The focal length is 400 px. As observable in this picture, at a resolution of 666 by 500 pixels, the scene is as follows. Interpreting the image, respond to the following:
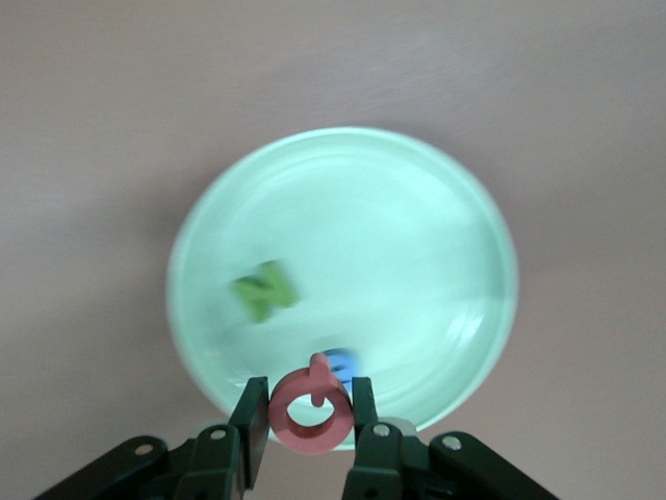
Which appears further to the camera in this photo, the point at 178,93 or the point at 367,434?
the point at 178,93

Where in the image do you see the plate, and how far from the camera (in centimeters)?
[417, 240], 24.8 centimeters

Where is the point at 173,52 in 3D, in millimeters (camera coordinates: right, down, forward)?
(-89, -110, 220)

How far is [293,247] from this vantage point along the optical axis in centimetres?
24.7

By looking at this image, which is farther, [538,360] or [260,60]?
[538,360]

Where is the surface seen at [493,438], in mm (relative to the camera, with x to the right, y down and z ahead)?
(116, 136, 293)

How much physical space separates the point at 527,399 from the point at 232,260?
0.227 metres

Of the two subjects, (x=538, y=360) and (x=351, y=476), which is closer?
(x=351, y=476)

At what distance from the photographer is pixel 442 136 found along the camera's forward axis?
0.238 meters

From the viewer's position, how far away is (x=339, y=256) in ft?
0.819

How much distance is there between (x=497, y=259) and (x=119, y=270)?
23.1 cm

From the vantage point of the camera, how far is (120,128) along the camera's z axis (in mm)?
229

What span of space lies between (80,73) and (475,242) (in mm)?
245

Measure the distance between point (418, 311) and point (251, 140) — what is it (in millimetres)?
149

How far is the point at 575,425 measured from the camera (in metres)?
0.293

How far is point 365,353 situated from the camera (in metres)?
0.267

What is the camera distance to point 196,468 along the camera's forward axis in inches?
3.83

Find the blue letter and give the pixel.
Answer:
(340, 361)

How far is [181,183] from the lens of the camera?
238 mm
